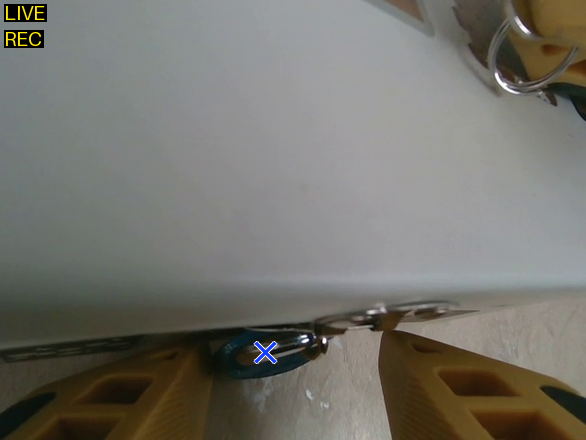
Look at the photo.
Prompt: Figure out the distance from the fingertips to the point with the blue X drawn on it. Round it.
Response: Approximately 0.01 m

